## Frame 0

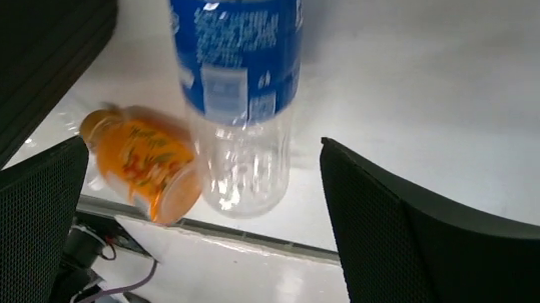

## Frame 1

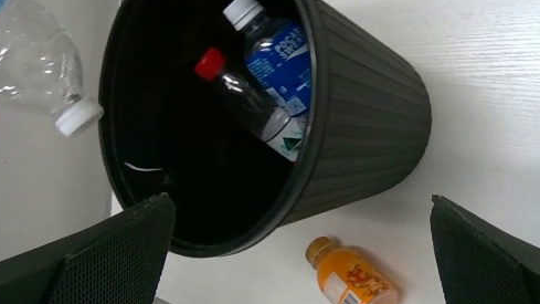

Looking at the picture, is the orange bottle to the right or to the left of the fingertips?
right
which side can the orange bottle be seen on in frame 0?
left
